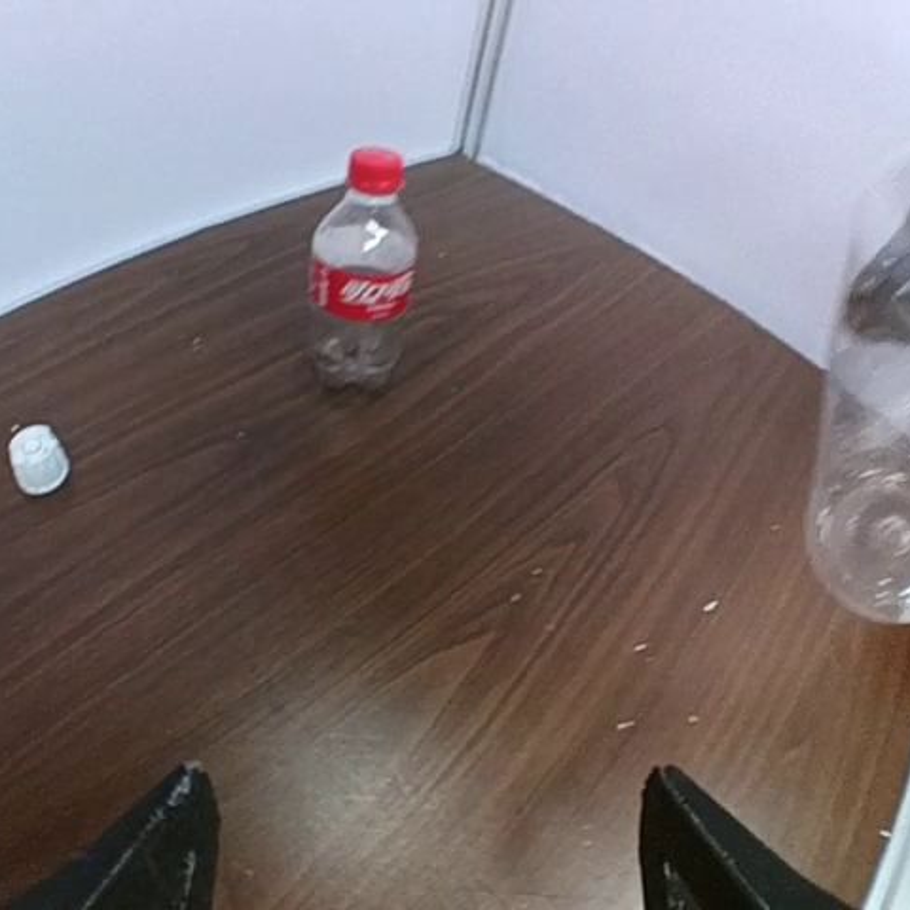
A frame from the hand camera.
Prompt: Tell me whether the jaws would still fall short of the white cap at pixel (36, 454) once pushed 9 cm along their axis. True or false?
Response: true

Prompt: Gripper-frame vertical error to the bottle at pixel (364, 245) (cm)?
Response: up 6.3

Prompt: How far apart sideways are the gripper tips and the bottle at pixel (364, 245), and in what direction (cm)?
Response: left 3.6

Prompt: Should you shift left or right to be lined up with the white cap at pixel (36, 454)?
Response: left

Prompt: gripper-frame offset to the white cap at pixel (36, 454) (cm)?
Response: left 22.3, down 3.4, forward 23.1

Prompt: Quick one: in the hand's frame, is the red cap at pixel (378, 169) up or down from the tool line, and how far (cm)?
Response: up 10.5

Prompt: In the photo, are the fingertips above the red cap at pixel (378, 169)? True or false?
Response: false

